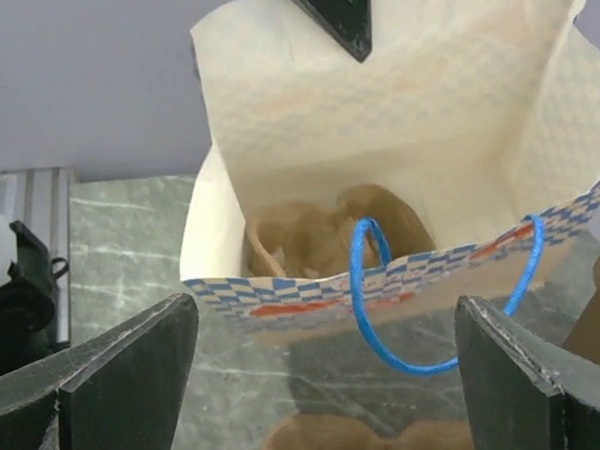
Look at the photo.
Is it the case that point x=114, y=309 is closer to the camera than point x=459, y=168? Return a boolean.
False
In terms of distance to the camera, which is greater: the brown cup carrier @ x=308, y=232 or point x=471, y=368?
That's the brown cup carrier @ x=308, y=232.
dist point x=581, y=283 to the brown cup carrier @ x=308, y=232?
~45.3 centimeters
What's the as-the-crow-flies distance from point x=90, y=285 to point x=33, y=428?
About 60.8 centimeters, straight-line.
Point x=581, y=283 — depth?
Estimated at 72.8 centimeters.
Need depth of point x=288, y=384 from the camera.
Its depth is about 58.1 centimeters.
please estimate depth for point x=33, y=428
Its depth is about 7.6 centimeters.
